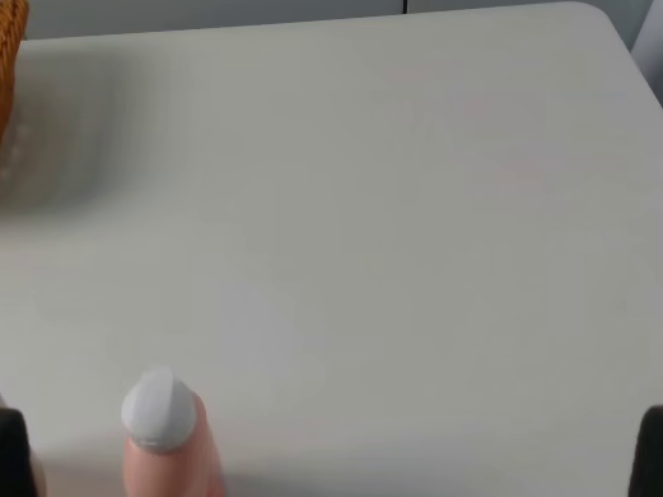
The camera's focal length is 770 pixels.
the pink bottle at (x=164, y=450) camera distance: 29.6 cm
camera range to pixel (x=521, y=394): 42.2 cm
camera-to-pixel (x=186, y=423) distance: 29.8 cm
true distance the pink bottle at (x=164, y=450) to pixel (x=468, y=333): 20.9 cm
pixel (x=624, y=0) range from camera: 72.0 cm
depth margin pixel (x=461, y=107) over pixel (x=468, y=333): 12.9 cm
pixel (x=516, y=274) depth (from camera): 47.5 cm
